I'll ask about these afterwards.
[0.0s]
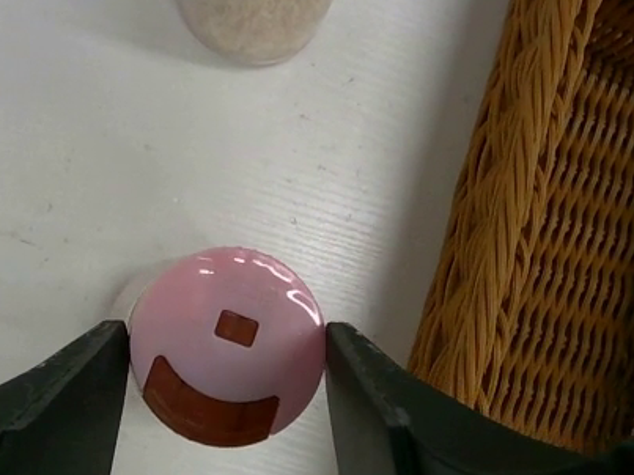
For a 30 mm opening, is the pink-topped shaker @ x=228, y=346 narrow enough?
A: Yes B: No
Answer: B: No
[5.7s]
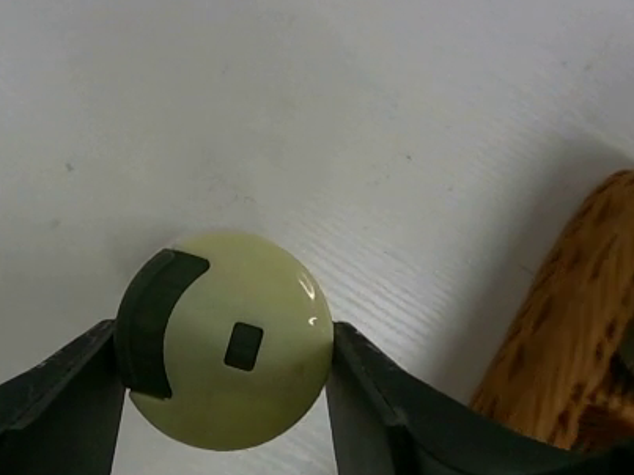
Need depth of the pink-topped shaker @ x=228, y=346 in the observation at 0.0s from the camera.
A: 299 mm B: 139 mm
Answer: B: 139 mm
